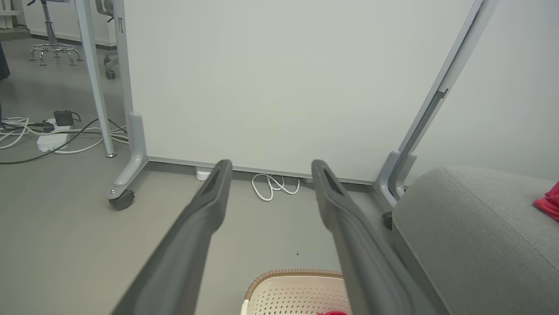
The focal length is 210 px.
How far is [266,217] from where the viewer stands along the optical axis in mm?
731

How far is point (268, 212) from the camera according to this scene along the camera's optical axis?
75.1cm

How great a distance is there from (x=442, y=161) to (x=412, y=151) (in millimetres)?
161

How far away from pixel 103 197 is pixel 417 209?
3.103 feet

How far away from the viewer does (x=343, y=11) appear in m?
0.58

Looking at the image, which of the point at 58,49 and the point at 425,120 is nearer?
the point at 425,120

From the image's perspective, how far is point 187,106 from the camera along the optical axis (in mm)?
682

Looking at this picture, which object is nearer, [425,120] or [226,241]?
[226,241]

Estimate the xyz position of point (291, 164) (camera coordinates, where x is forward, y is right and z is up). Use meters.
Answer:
(0.833, 0.047, -0.054)

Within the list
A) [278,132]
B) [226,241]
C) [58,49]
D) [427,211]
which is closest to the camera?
[427,211]

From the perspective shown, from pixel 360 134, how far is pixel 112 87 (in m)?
1.68

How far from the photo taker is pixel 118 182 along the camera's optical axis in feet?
2.07

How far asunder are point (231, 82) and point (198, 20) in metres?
0.18

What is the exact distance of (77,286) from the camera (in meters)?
0.44

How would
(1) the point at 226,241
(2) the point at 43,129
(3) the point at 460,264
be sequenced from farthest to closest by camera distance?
(2) the point at 43,129 > (1) the point at 226,241 > (3) the point at 460,264

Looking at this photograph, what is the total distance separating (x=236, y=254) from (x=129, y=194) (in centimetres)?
38.0

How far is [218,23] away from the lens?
1.874 feet

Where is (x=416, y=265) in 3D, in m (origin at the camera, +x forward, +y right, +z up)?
(0.554, 0.363, -0.304)

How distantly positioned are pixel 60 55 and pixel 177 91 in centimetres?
212.6

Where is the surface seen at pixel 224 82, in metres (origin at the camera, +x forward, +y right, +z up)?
(0.653, -0.169, 0.211)

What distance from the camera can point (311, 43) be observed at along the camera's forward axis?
24.31 inches

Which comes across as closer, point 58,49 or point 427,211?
point 427,211

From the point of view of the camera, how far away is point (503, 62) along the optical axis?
678mm
